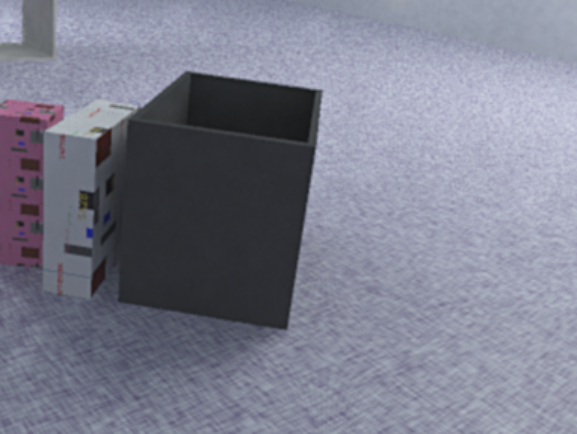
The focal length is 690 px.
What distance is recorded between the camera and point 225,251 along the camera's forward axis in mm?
764

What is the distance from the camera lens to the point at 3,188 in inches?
31.56

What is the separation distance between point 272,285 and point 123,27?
7.404ft

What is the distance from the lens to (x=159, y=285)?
0.79m

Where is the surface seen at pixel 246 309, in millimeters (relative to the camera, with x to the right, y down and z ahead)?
(-48, 105, 789)

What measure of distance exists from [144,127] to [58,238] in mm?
168

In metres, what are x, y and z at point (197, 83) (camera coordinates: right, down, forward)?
(-0.132, -0.192, 0.991)

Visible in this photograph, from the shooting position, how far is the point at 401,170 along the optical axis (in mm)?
1440

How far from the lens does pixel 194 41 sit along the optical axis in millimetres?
2664

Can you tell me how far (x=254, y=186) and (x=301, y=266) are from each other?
24.8 centimetres

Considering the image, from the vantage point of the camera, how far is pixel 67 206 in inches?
29.62

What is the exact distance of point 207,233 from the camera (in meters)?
0.76

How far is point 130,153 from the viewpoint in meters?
0.73

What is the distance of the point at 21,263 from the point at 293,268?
0.34 metres

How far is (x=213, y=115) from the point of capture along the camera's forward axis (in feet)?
3.30

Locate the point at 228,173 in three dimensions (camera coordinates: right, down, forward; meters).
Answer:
(-0.063, -0.046, 0.730)

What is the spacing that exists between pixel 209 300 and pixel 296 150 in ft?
0.67
